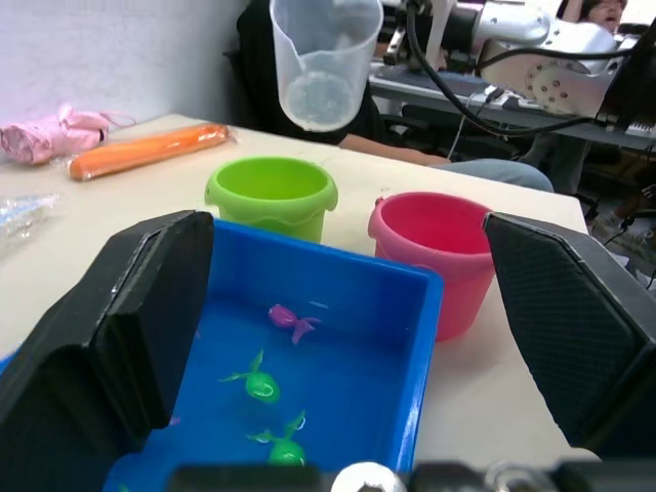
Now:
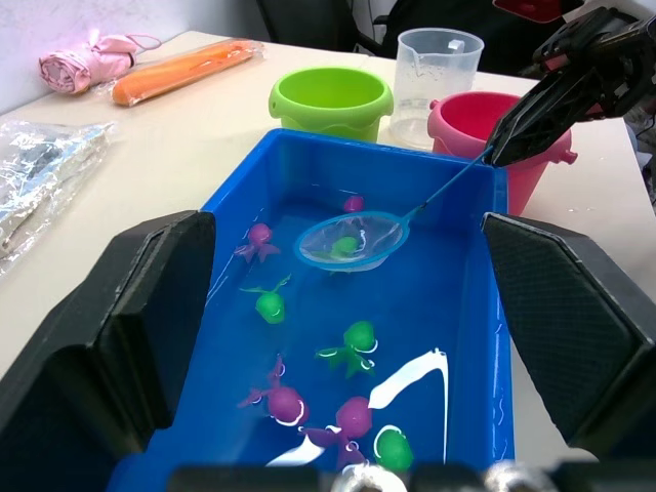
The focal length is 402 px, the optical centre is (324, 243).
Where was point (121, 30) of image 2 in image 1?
[98, 108]
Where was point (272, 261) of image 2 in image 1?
hidden
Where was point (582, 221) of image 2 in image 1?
hidden
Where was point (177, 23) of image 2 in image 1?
[160, 105]
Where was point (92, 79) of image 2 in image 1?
[55, 151]
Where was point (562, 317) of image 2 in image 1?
on the gripper
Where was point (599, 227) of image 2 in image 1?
hidden
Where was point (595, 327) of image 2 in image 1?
on the gripper
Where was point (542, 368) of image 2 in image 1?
on the gripper
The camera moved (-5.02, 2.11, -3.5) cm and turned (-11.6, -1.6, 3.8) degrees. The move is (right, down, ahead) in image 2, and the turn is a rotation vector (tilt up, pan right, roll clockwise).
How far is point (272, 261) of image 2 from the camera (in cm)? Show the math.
Match in image 1: hidden, so can't triangulate
Estimated depth ≈ 32.1 cm
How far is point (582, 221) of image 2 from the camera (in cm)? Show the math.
Match in image 1: hidden, so can't triangulate
Estimated depth ≈ 37.0 cm
